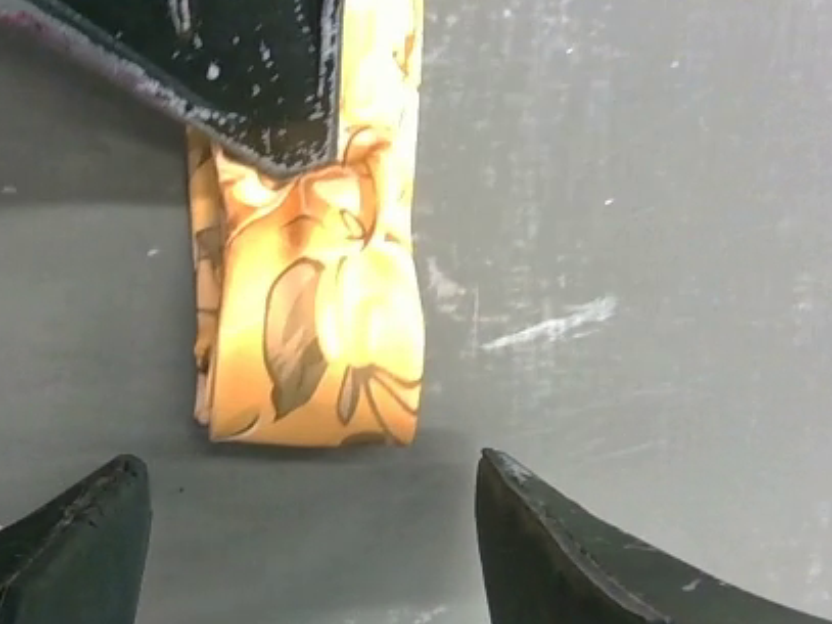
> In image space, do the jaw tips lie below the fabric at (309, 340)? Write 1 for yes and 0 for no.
1
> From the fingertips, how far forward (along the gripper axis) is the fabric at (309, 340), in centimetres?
around 0.6 centimetres
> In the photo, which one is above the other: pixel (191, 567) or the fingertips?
the fingertips
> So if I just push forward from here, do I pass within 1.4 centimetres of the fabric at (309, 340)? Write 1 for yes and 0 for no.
0
